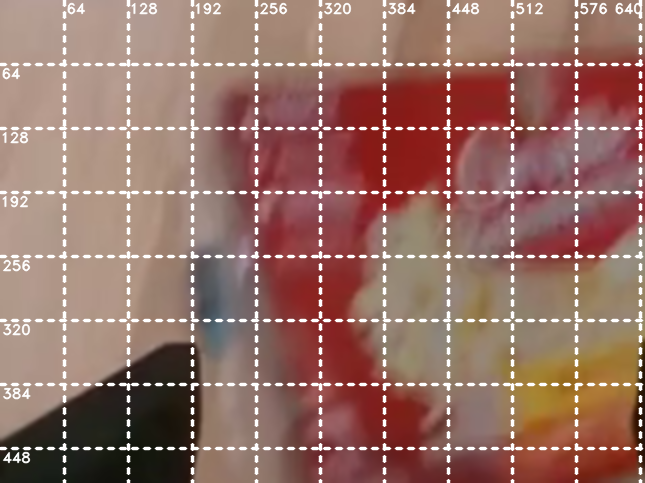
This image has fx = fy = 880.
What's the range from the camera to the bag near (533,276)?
20.4cm
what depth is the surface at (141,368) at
10.0cm
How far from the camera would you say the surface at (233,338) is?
19.1cm
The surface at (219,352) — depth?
18.9cm
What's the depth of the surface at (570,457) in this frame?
19.8cm
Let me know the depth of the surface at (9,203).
18.4cm
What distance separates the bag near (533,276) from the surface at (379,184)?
4.3cm
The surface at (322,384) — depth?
18.5cm
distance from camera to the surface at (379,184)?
19.7cm
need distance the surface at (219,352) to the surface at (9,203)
5.4cm
